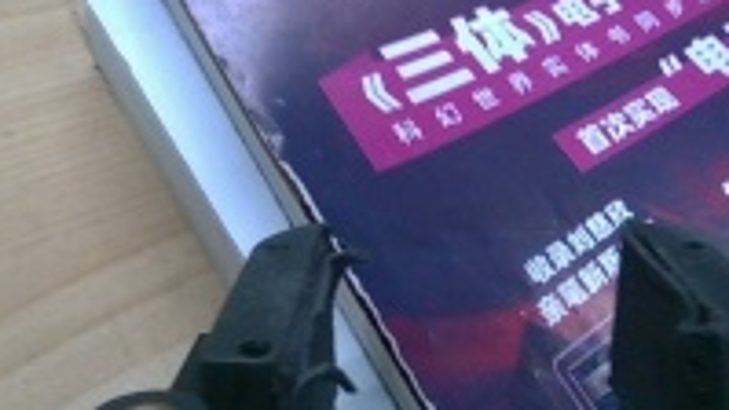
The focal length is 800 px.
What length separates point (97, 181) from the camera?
17.1cm

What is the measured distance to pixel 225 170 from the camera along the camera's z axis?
0.15 meters

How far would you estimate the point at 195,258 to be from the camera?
0.531 feet

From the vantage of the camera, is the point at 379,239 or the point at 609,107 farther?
the point at 609,107

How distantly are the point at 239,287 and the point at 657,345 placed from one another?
0.04 meters

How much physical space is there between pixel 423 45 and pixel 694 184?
0.06 metres

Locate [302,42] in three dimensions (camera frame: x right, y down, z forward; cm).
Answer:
(-1.2, -3.2, 15.9)

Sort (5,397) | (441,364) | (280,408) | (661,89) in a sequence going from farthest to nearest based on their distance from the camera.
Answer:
(661,89) > (5,397) > (441,364) > (280,408)

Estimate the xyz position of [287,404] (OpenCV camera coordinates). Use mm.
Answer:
(-7, 18, 70)

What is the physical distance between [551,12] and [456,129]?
1.71 inches

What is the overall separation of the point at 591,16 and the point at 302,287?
0.390 ft

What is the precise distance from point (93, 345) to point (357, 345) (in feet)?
0.18

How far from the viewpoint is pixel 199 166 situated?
147 mm

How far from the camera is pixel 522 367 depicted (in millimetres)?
121

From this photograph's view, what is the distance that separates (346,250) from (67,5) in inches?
4.62

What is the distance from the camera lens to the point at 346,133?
14.6 centimetres

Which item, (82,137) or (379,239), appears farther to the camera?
(82,137)

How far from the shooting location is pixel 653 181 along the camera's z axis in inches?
5.82

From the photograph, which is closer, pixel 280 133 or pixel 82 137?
pixel 280 133

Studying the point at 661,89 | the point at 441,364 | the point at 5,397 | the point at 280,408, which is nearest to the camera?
the point at 280,408

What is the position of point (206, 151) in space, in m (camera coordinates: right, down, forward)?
(-0.029, -0.010, 0.150)

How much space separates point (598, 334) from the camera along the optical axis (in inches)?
4.98

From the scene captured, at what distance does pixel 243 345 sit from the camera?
0.07 meters
